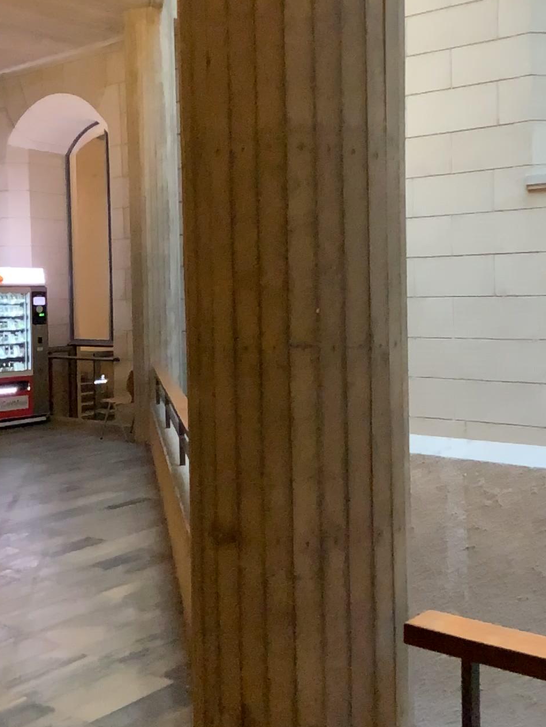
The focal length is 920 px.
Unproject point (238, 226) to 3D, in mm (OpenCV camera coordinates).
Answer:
(-75, -301, 2010)

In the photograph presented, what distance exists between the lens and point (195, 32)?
2.02 m

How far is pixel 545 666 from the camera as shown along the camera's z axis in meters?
1.82

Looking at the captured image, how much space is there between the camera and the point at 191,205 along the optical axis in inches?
82.1

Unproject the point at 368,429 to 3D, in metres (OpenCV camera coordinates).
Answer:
(0.21, 0.15, 2.05)

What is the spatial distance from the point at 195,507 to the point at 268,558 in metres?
0.22

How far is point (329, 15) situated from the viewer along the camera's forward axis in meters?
1.94

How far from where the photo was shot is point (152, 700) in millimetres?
3811

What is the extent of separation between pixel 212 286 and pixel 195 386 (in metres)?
0.24

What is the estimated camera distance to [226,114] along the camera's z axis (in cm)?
200

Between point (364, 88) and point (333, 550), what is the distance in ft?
3.34

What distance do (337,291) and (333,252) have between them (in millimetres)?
85

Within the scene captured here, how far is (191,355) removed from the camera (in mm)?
2147

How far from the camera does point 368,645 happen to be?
2.11 metres

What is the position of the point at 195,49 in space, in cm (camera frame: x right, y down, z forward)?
(-17, -70, 203)

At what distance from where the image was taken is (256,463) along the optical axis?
204cm
